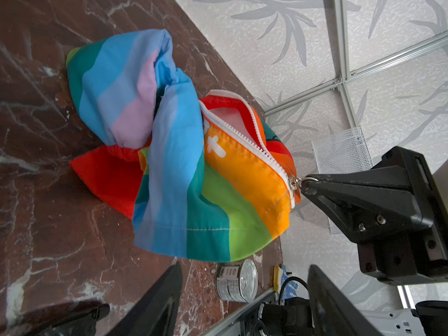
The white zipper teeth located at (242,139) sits 11 centimetres from the gripper's fingertips.
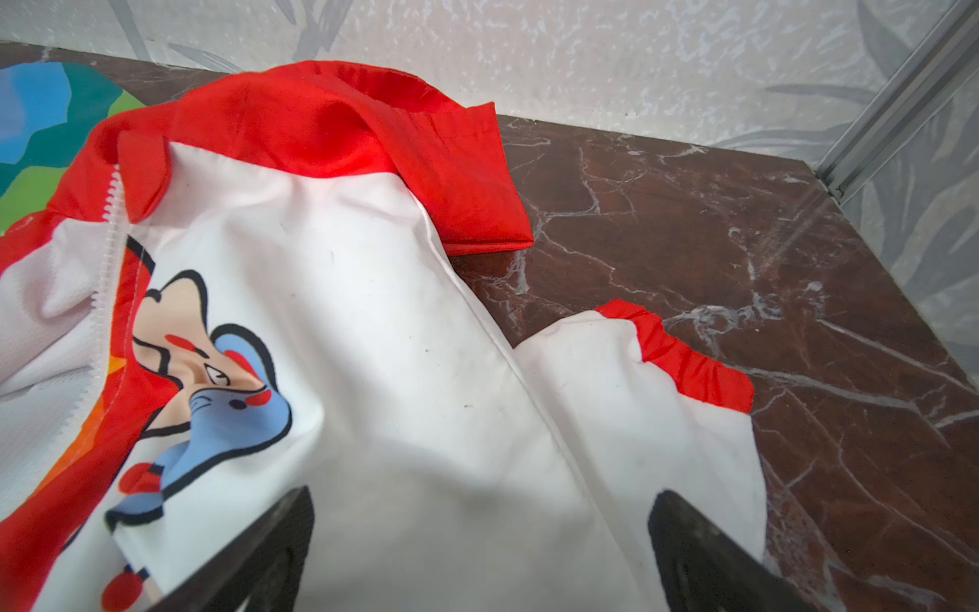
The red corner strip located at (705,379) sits 13 centimetres from the gripper's fingertips.
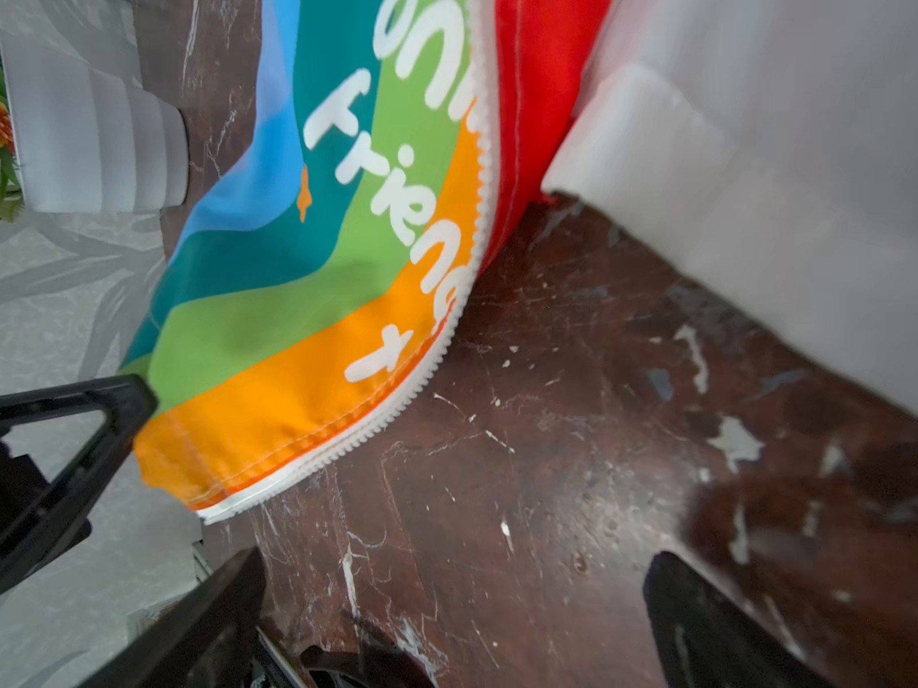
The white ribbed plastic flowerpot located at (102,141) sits 43 centimetres from the gripper's fingertips.
